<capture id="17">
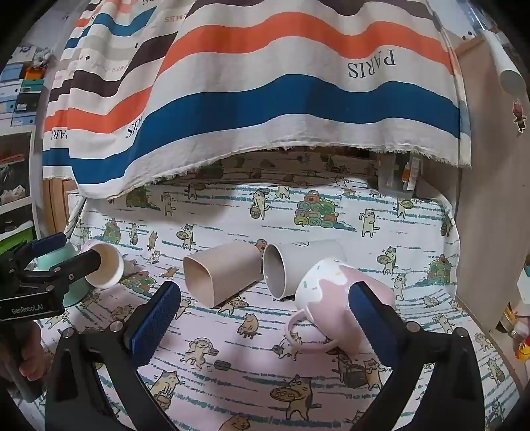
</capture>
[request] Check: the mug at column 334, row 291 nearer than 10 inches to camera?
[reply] yes
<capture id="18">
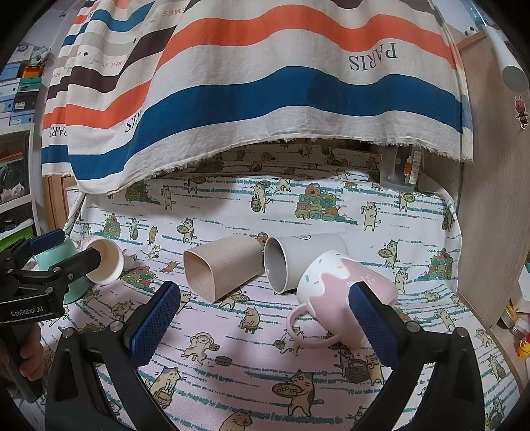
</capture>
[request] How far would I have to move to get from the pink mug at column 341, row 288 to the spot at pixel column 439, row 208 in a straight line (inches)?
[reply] approximately 12.0 inches
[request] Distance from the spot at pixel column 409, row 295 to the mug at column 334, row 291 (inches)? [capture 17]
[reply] approximately 9.5 inches
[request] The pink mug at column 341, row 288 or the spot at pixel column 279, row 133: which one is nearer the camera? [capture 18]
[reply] the pink mug at column 341, row 288
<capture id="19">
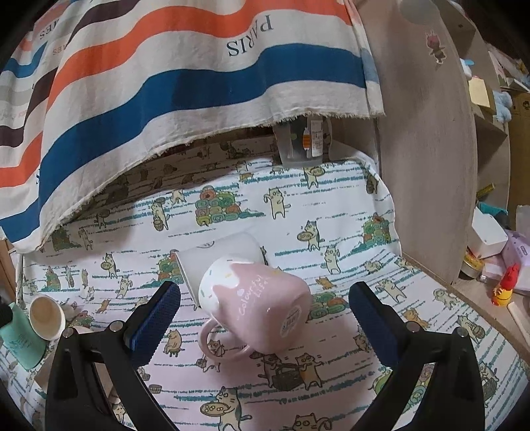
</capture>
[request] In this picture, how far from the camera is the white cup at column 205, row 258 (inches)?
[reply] approximately 9.8 inches
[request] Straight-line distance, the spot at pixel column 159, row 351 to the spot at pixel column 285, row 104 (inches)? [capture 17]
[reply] approximately 13.8 inches
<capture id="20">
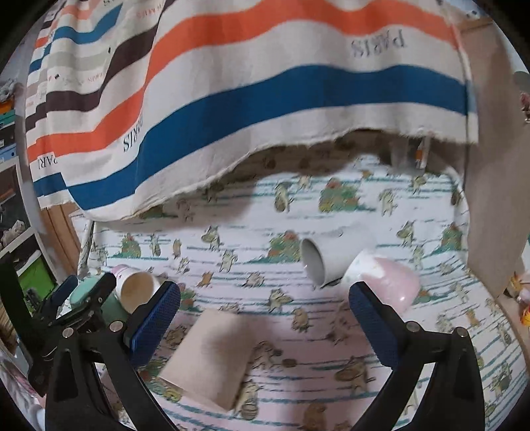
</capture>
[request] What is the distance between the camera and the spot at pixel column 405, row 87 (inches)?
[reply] approximately 7.8 inches
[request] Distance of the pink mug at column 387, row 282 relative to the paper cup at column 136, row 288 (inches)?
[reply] approximately 15.9 inches
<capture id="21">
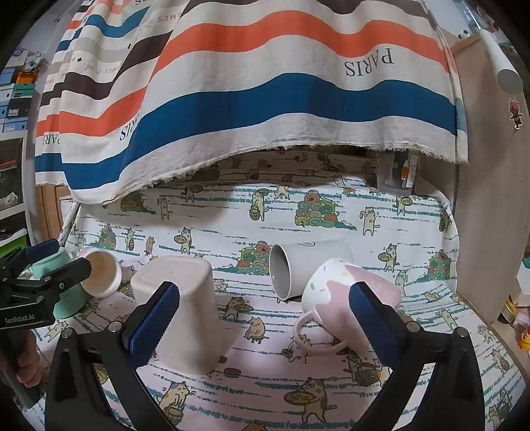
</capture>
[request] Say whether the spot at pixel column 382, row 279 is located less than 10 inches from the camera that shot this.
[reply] yes
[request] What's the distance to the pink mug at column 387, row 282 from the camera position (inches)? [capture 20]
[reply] approximately 7.6 inches
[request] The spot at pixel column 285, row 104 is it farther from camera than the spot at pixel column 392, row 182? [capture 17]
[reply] no
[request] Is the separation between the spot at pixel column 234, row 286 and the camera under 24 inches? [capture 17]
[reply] yes
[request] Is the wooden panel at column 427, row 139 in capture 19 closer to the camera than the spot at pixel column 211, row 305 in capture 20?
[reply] yes
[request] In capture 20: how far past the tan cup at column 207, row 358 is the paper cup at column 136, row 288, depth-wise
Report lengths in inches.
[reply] approximately 6.1 inches
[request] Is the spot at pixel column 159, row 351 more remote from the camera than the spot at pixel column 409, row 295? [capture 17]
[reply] no
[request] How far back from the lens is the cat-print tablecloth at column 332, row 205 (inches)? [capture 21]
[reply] approximately 13.1 inches
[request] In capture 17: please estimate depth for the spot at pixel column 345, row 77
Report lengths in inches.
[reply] approximately 11.1 inches
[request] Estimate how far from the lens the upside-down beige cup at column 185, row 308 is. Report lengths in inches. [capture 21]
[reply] approximately 5.2 inches
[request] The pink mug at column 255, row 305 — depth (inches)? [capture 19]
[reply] approximately 6.2 inches
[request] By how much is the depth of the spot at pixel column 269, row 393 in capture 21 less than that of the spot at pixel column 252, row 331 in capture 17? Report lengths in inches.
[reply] 3.3 inches
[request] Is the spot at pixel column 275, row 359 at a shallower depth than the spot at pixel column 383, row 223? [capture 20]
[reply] yes
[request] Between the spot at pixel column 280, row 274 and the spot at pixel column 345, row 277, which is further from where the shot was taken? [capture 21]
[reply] the spot at pixel column 280, row 274
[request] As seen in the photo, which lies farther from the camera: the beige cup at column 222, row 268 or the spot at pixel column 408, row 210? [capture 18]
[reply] the spot at pixel column 408, row 210
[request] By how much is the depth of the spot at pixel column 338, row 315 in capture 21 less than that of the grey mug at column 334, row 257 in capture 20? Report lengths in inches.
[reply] 3.8 inches
